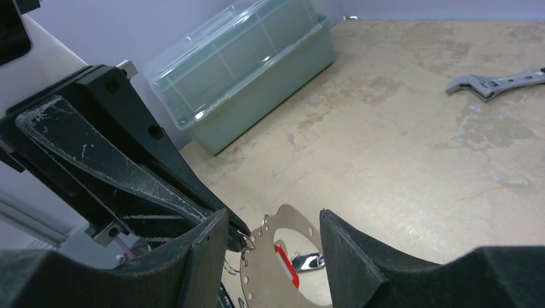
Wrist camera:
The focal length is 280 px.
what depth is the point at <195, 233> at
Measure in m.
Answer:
0.104 metres
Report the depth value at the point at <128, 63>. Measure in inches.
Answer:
6.7 inches
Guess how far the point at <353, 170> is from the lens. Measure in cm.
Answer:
44.9 centimetres
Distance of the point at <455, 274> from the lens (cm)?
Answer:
4.1 centimetres
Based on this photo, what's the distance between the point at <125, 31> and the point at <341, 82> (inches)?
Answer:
19.9 inches
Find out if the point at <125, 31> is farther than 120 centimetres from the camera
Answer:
no
